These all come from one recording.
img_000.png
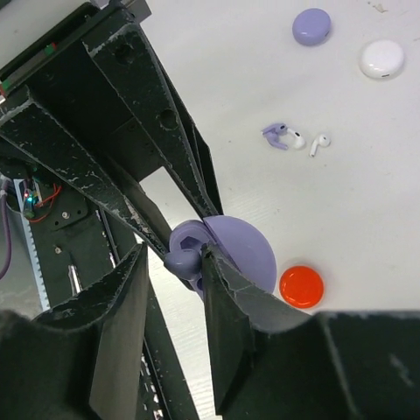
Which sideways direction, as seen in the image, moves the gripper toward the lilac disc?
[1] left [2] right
2
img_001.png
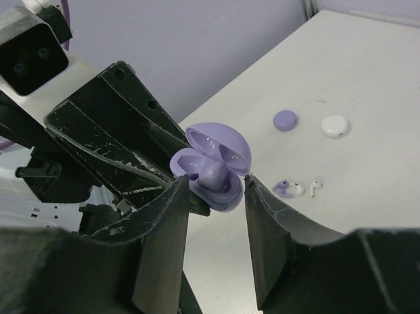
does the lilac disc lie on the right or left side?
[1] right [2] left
1
